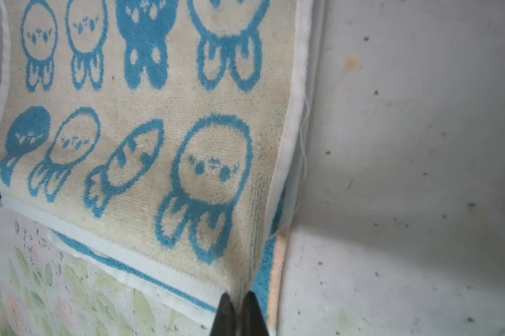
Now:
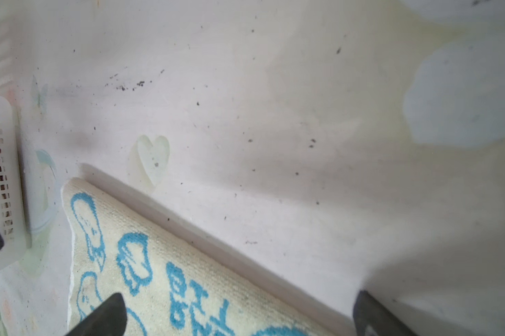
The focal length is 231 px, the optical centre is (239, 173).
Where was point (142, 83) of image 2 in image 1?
out of view
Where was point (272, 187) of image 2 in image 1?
out of view
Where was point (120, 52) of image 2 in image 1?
out of view
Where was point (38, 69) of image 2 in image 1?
out of view
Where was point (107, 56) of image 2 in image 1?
out of view
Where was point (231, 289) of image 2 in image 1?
out of view
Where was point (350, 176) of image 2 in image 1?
out of view
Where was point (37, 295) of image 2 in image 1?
out of view
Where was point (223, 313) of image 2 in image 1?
out of view
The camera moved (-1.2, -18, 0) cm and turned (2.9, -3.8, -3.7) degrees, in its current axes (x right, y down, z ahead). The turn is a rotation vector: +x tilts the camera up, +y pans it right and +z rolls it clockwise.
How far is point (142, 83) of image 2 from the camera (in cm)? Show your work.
Same point in image 1: out of view, so can't triangulate
Depth by eye ≈ 15.8 cm
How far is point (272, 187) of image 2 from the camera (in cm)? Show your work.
Same point in image 1: out of view, so can't triangulate
Depth by eye ≈ 11.3 cm
